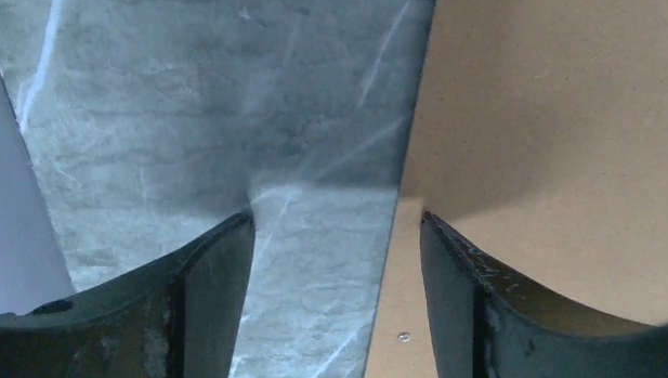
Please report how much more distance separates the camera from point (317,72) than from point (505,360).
5.6cm
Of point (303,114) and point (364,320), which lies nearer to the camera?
point (303,114)
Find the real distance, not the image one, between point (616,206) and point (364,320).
10.1cm
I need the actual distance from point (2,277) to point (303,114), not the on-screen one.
11.7cm
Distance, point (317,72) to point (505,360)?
8.4cm
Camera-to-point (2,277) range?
16.0cm
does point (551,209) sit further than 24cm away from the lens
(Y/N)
N
